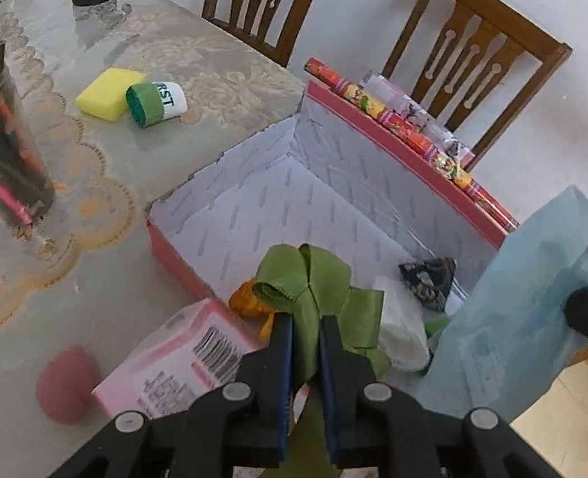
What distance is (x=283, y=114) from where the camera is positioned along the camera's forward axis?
1.236 ft

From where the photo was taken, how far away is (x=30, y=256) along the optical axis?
8.83 inches

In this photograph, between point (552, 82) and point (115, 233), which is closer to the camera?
point (115, 233)

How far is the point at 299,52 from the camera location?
118.6 centimetres

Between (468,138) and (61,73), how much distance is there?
0.968 meters

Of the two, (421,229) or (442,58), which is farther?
(442,58)

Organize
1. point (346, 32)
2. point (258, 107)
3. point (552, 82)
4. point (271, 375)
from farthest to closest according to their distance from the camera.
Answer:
point (346, 32)
point (552, 82)
point (258, 107)
point (271, 375)

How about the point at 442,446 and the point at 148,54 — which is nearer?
the point at 442,446

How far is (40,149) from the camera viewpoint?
277 mm

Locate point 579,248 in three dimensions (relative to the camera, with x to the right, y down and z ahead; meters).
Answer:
(0.109, 0.004, 0.099)

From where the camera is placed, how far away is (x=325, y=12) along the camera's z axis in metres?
1.013

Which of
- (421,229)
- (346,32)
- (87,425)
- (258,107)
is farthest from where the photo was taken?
(346,32)

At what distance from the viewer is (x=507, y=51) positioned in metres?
0.640

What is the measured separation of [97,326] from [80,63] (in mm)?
360

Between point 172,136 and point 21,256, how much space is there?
0.615 feet

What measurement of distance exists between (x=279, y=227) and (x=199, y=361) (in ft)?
0.462

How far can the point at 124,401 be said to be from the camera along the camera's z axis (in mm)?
153

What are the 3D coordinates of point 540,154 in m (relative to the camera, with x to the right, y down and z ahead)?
(0.729, -0.248, 0.810)

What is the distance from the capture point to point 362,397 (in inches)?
3.00

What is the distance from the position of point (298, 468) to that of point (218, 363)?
0.320 ft

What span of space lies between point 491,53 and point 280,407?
94.1 centimetres

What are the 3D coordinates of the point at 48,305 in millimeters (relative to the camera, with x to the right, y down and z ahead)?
(-188, 51, 211)

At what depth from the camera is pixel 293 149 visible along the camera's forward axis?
0.331 m
